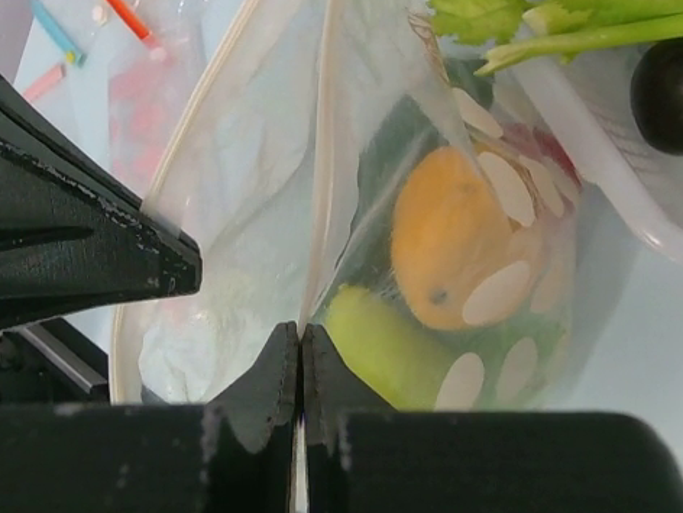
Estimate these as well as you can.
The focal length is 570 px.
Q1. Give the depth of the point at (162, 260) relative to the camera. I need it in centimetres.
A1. Approximately 16.0 centimetres.

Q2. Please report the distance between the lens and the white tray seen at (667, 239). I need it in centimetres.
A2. I'd say 24.0 centimetres.

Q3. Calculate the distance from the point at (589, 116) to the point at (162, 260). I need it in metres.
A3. Straight line: 0.200 metres.

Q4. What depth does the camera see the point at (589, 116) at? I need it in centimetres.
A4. About 25.5 centimetres.

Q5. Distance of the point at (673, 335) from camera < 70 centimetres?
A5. Yep.

